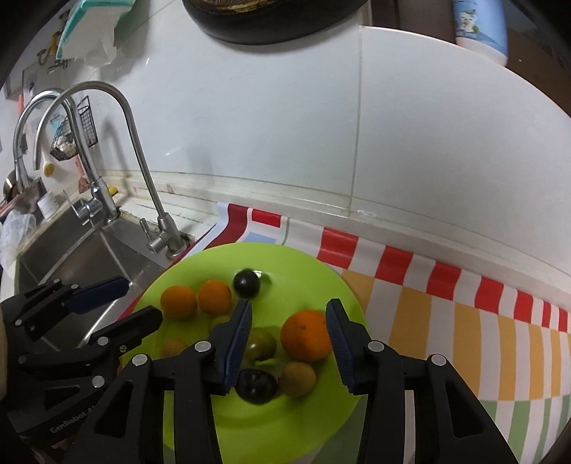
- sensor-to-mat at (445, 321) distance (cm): 17.3
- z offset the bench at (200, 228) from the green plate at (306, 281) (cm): 10.2
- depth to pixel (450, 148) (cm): 14.7
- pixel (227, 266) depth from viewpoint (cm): 22.6
